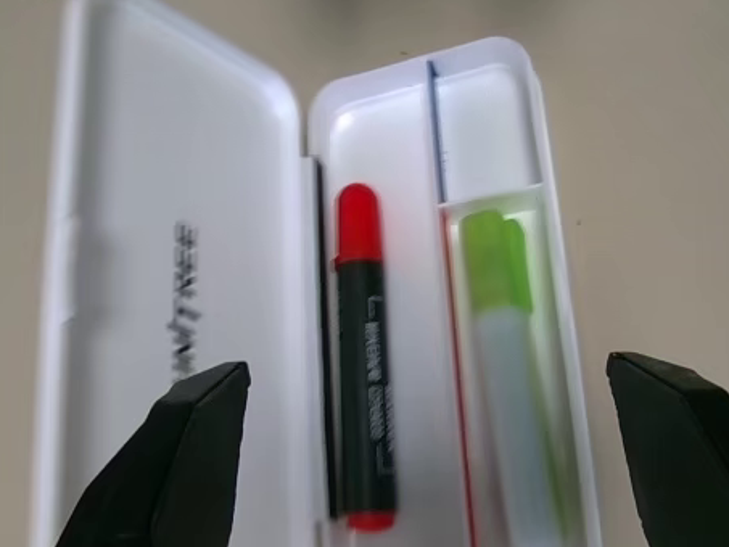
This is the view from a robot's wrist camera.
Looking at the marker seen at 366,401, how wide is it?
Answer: 1.5 centimeters
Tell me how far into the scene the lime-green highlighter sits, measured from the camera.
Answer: 20.3 centimeters
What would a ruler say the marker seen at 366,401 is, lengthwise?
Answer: 12.1 centimeters
